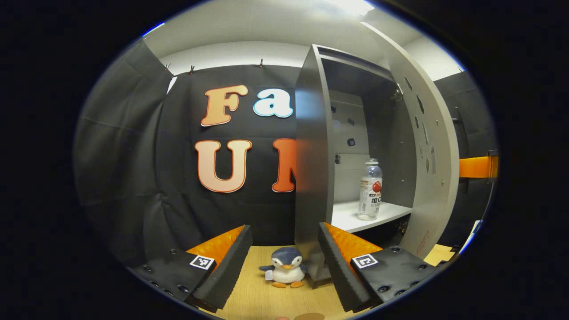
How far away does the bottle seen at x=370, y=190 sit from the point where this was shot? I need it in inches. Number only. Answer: 12.9
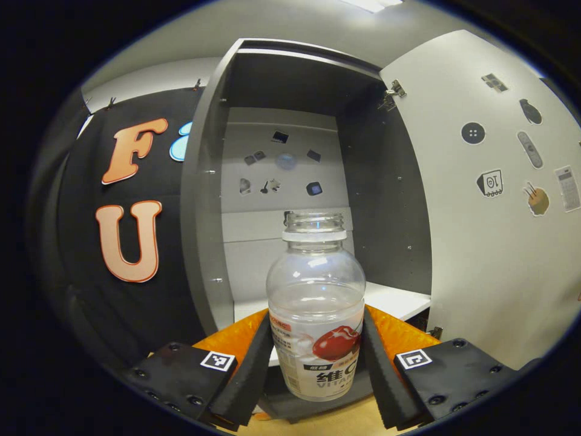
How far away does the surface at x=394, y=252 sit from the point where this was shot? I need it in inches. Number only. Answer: 14.4
